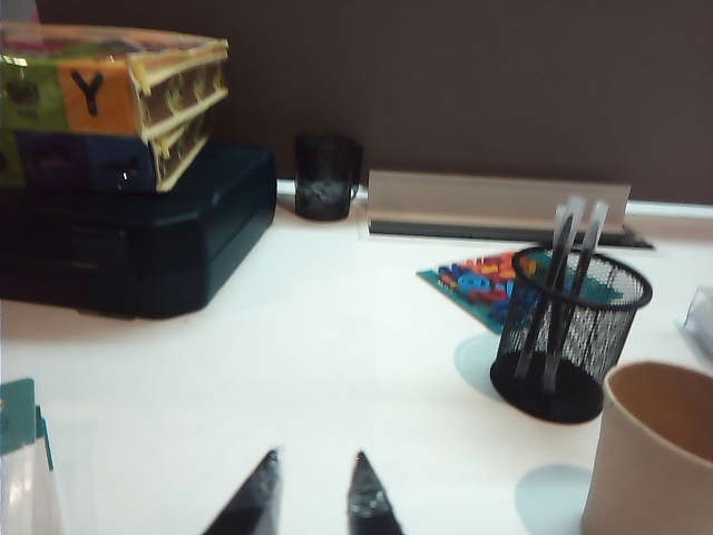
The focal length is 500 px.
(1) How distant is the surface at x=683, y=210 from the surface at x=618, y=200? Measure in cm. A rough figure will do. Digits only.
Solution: 15
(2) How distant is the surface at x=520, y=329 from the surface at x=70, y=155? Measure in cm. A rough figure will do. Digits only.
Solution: 38
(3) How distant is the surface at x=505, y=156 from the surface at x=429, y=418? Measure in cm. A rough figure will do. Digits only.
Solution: 48
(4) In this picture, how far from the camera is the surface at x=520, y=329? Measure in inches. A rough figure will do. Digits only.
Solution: 14
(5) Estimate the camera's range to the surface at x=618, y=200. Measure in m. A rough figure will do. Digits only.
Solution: 0.72
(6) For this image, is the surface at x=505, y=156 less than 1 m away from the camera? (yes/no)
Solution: Yes
